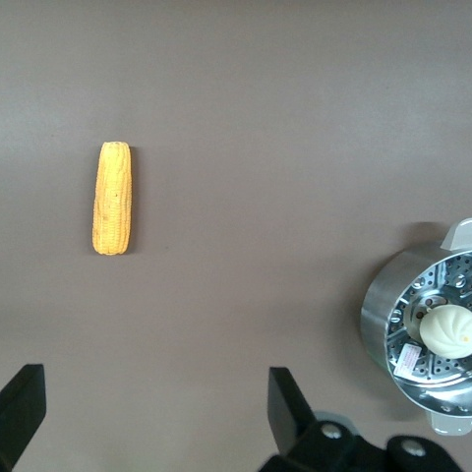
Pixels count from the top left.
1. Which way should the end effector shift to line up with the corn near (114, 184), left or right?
Going by the photo, left.
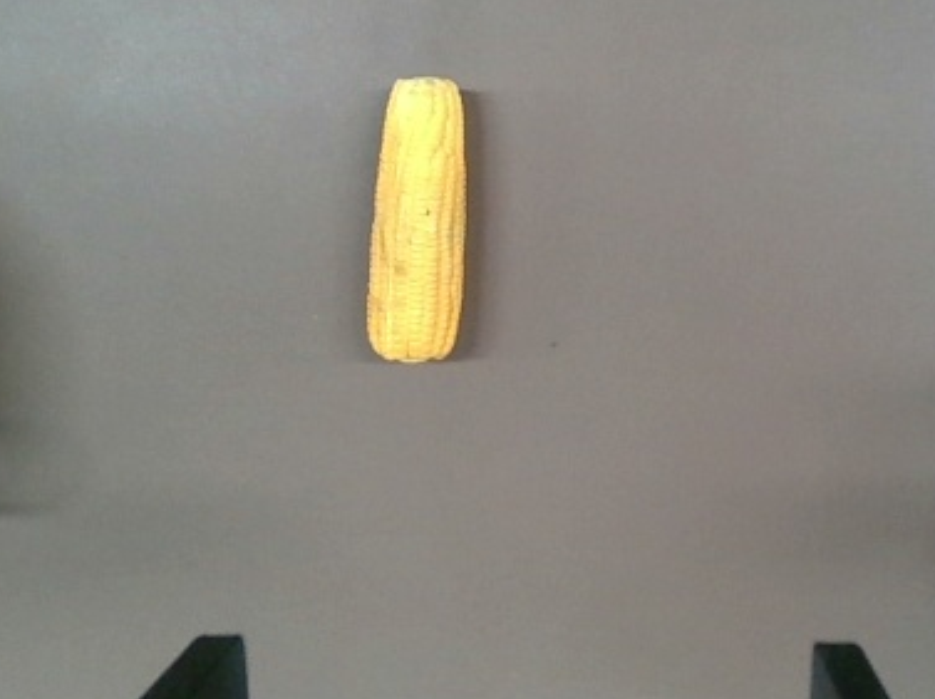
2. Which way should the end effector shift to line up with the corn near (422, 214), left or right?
Going by the photo, left.
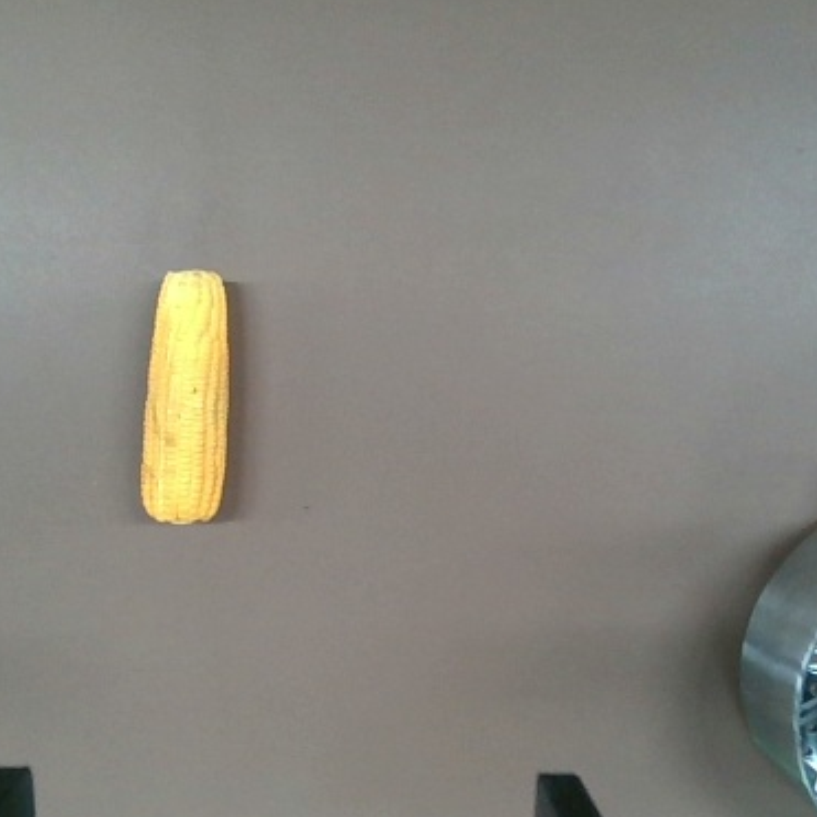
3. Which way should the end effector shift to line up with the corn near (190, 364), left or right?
Going by the photo, left.
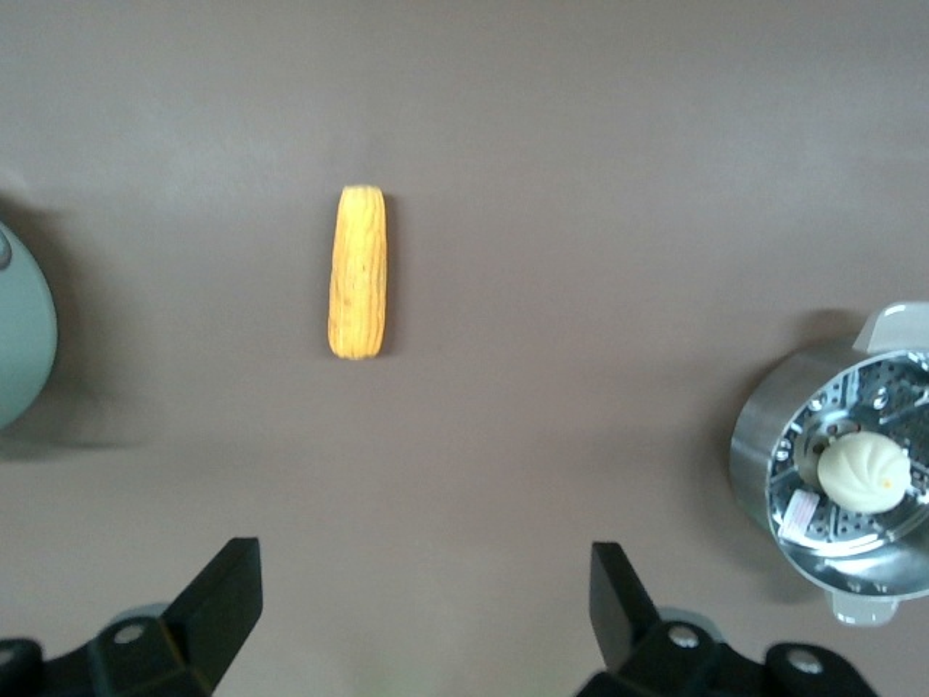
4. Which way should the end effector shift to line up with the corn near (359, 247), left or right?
Going by the photo, left.
